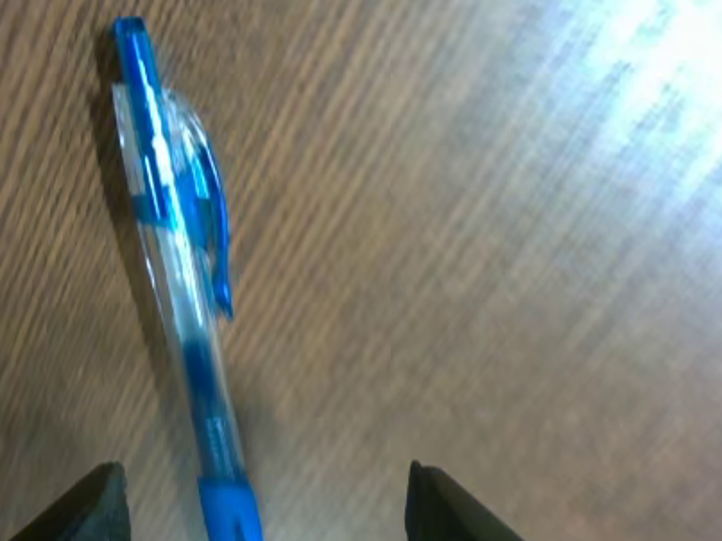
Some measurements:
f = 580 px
Q: What's the depth to the spot at pixel column 249, row 88? A rough figure will do. Use a full sentence.
A: The photo places the spot at pixel column 249, row 88 at a depth of 10 centimeters.
Q: Could you check if the spot at pixel column 690, row 104 is closer to the camera than 8 centimeters? Yes or no?
A: no
Q: Please give distance of the spot at pixel column 644, row 11 from the spot at pixel column 690, row 104. A rough figure will do. Use a full sentence.
A: Between the spot at pixel column 644, row 11 and the spot at pixel column 690, row 104, the distance is 2 centimeters.
Q: Determine whether the spot at pixel column 644, row 11 is located at a distance greater than 20 centimeters from the camera. Yes or no?
A: no
Q: Tell me the distance between the camera and the spot at pixel column 572, row 206. A rough figure will do. Use a full sentence.
A: Seen from the camera, the spot at pixel column 572, row 206 lies at a depth of 12 centimeters.
Q: From the camera's viewpoint, is the spot at pixel column 615, row 255 closer in than the spot at pixel column 51, row 101? Yes or no?
A: no
Q: Length of the straight line joining the spot at pixel column 615, row 255 and the spot at pixel column 470, row 463? A rough figure will do. Use a full sentence.
A: The actual distance between the spot at pixel column 615, row 255 and the spot at pixel column 470, row 463 is close to 6 centimeters.
